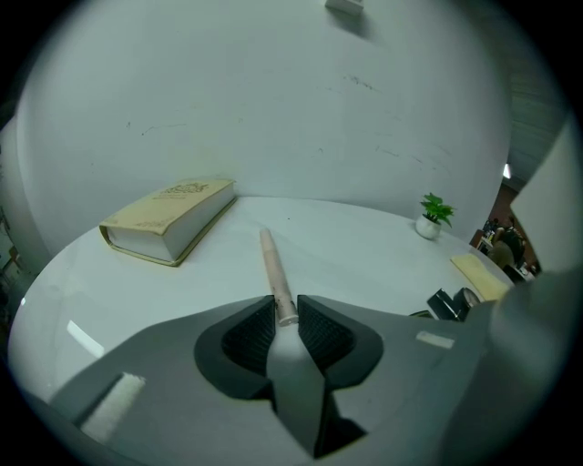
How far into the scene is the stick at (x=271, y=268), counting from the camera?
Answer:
13.7 cm
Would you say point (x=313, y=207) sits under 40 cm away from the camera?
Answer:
yes
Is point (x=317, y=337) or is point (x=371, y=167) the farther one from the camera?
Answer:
point (x=371, y=167)
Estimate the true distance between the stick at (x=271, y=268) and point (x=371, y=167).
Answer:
37.0 cm
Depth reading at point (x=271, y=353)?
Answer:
7.7 cm
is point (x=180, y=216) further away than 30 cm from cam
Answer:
no
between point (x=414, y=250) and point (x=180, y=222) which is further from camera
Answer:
point (x=414, y=250)
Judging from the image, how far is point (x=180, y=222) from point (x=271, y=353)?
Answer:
15.7 cm
